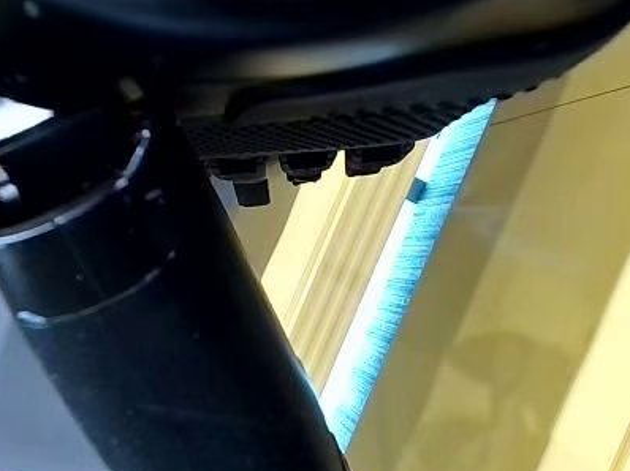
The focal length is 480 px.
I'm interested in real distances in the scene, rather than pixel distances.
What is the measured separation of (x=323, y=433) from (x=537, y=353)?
24.51 inches

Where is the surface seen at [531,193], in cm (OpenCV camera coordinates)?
(30.9, -5.9, 75.2)

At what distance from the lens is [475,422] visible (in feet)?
2.122

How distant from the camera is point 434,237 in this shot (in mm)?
907

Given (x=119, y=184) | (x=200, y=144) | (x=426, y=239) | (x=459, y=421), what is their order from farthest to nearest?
(x=426, y=239)
(x=459, y=421)
(x=200, y=144)
(x=119, y=184)

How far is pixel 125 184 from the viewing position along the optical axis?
5.1cm

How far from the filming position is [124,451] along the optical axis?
57 mm

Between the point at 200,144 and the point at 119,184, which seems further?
the point at 200,144

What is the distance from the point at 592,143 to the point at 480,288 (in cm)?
23.6

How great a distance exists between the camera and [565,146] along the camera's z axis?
737 millimetres

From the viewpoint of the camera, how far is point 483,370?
0.676 meters

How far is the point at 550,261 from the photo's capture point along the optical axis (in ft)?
2.186

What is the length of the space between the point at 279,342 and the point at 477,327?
2.312 feet

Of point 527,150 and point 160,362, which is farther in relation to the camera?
point 527,150

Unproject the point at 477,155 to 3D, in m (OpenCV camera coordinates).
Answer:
(0.280, -0.138, 0.902)

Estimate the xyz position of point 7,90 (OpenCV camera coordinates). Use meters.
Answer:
(-0.036, -0.017, 0.053)

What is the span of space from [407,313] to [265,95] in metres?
0.846

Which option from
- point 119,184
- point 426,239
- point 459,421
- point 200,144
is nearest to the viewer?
point 119,184

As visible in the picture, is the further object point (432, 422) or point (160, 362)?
point (432, 422)

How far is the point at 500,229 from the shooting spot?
77.1cm

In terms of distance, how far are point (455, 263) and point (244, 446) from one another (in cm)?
80.0

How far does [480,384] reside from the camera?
2.197 feet

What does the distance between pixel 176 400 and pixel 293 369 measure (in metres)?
0.018
